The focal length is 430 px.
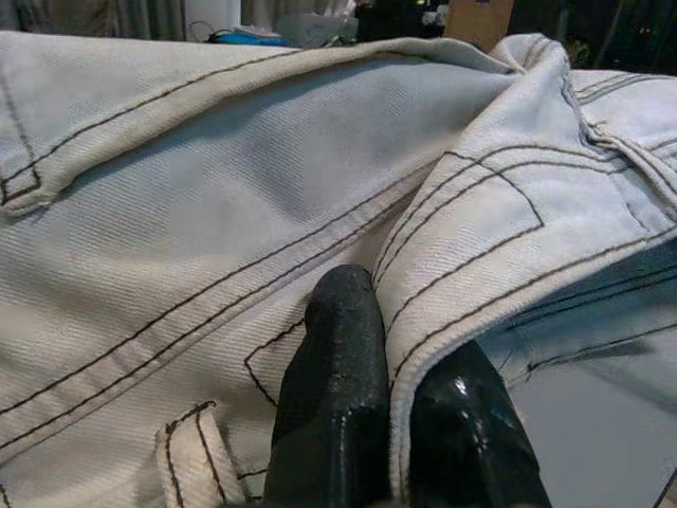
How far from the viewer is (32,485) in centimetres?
8.8

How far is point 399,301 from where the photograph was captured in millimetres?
69

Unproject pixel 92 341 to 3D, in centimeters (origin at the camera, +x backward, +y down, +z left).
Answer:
(-8.8, 1.8, 5.2)

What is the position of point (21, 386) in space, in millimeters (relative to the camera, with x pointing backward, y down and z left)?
(-86, 27, 65)

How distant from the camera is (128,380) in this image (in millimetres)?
88

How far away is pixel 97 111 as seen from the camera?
0.091 metres

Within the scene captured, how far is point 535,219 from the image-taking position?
0.077 meters

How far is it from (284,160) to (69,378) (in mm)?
65

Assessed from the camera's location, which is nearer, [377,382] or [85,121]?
[377,382]

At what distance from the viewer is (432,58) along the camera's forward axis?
10.9cm

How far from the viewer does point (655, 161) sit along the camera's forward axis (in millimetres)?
105

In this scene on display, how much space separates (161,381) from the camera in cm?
8.9

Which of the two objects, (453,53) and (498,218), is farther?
(453,53)

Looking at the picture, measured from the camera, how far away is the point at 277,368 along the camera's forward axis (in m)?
0.090

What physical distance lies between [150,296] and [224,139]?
0.038 meters

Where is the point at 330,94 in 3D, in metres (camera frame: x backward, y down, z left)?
(-0.101, -0.038, 0.003)

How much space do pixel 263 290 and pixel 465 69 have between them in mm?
79

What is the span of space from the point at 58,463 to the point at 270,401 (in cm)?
4.6

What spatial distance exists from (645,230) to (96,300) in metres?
0.116

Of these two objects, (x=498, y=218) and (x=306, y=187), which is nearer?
(x=498, y=218)

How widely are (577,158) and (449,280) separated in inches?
2.23
